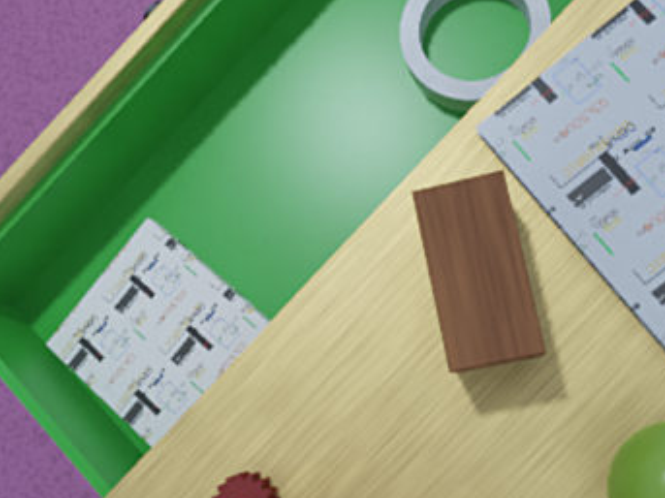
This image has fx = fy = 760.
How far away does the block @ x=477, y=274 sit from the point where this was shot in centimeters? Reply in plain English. Roughly 36.6 cm.
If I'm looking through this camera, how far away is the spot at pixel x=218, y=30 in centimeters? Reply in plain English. It's about 53.6 cm away.
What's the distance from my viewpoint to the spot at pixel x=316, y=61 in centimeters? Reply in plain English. Its depth is about 56.8 cm.
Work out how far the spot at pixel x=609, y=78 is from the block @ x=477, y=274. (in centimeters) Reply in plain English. 13.7 cm or so.
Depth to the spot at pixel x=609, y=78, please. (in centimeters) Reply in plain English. About 40.8 cm.
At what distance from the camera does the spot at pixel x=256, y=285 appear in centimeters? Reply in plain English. I'd estimate 55.0 cm.
